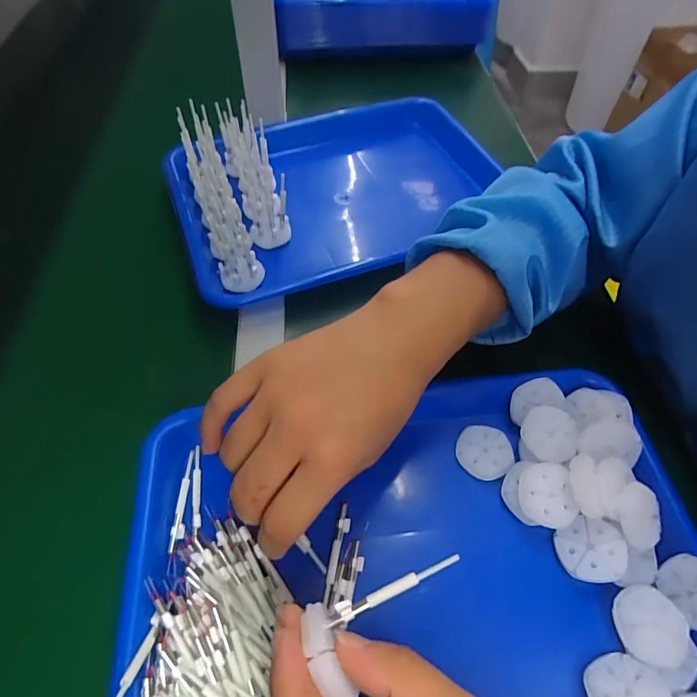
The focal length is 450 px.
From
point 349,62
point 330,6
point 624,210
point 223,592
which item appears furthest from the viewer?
point 349,62

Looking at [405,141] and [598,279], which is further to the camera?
[405,141]

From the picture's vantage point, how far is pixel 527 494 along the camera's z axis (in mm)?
287

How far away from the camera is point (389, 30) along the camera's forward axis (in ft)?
2.112

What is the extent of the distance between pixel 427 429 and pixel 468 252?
0.412 ft

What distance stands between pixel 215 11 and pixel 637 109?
139.9 cm

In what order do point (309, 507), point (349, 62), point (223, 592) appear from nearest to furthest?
1. point (309, 507)
2. point (223, 592)
3. point (349, 62)

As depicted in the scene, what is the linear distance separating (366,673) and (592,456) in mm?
197

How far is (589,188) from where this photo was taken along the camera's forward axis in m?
0.316

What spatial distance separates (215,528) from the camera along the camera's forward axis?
284 mm

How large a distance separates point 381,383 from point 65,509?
0.665 meters

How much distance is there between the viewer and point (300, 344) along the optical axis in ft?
0.854

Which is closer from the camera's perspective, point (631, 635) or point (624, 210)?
point (631, 635)

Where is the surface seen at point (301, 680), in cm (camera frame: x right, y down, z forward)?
(-1.7, 12.3, 16.8)

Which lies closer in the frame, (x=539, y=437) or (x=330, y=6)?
(x=539, y=437)

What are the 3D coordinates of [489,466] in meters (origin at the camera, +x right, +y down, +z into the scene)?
(0.096, 0.080, 0.309)

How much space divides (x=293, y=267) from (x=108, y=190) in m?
1.499

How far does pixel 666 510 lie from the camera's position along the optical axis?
0.279m

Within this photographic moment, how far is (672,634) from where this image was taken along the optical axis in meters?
0.249

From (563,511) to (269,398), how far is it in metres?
0.195

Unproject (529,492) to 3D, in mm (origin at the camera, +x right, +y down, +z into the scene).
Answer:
(115, 91, 287)

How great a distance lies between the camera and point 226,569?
26.6 centimetres

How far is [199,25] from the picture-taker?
1093 mm
